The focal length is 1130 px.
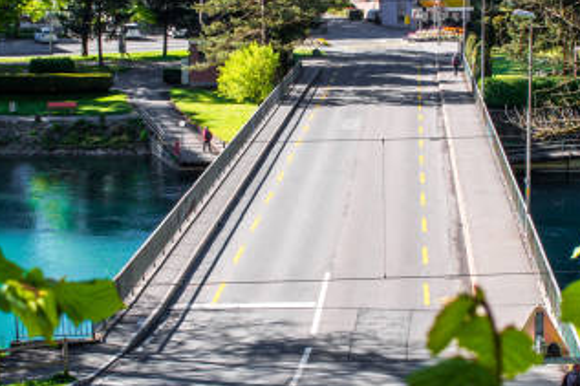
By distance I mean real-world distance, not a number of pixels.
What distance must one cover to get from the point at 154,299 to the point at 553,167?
31224 mm

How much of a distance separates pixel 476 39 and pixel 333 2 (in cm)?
949

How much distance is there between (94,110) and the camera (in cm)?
6090

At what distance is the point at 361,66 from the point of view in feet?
234

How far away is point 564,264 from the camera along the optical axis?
37.7 meters

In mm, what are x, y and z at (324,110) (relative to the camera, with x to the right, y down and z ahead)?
(1719, -4070, 55519)

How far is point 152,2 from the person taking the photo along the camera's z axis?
77.7 m

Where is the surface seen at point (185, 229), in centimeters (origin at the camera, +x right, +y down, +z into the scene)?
(-322, 113, 3506)

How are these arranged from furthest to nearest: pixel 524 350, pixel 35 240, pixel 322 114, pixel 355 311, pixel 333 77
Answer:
1. pixel 333 77
2. pixel 322 114
3. pixel 35 240
4. pixel 355 311
5. pixel 524 350

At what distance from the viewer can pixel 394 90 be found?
61227 millimetres

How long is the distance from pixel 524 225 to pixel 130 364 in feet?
42.4

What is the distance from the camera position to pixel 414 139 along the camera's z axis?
157 feet

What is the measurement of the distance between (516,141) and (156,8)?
30695 millimetres

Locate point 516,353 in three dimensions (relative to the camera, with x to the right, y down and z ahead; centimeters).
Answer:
(39, 28, 192)

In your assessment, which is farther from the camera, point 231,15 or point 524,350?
point 231,15

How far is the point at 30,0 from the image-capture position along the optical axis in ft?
204

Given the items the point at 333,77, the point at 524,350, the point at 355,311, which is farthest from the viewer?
the point at 333,77

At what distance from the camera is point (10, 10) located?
203 feet

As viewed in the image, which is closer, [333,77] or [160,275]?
[160,275]

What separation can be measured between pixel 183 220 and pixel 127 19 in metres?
43.5

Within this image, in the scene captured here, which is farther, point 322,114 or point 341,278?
point 322,114

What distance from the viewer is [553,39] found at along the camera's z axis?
152 feet

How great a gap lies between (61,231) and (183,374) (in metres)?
19.6
